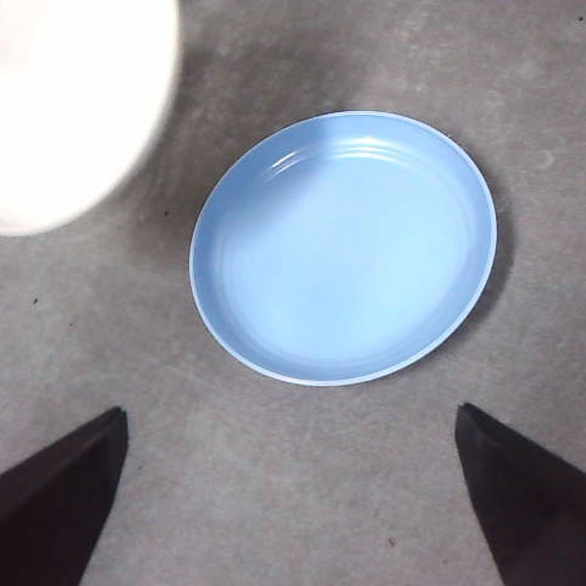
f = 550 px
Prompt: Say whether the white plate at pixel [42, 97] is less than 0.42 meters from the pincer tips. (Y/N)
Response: Y.

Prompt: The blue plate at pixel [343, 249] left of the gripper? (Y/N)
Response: N.

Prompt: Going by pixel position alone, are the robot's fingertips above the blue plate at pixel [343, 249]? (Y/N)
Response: N.

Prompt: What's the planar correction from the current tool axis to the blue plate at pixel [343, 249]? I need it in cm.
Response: Right by 3.5 centimeters, down by 3.6 centimeters.

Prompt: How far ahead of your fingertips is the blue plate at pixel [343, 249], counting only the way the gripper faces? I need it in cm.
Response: 25.2 centimeters.

